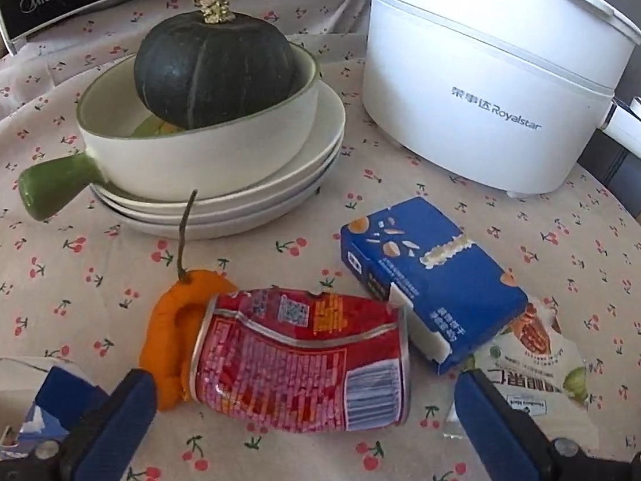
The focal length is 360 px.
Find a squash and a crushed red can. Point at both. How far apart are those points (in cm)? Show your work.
Squash: pixel (212, 64), depth ≈ 15.4 cm
Crushed red can: pixel (286, 359), depth ≈ 13.1 cm
Difference across the image ≈ 14.4 cm
Depth difference = 15.4 - 13.1 = 2.3 cm
Distance = √(difference across the image² + depth difference²) = √(14.4² + 2.3²) = 14.6 cm
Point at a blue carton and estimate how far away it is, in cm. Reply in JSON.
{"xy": [414, 260], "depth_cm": 16.8}
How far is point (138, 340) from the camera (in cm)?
17.0
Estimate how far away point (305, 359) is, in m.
0.131
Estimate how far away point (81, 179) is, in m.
0.157
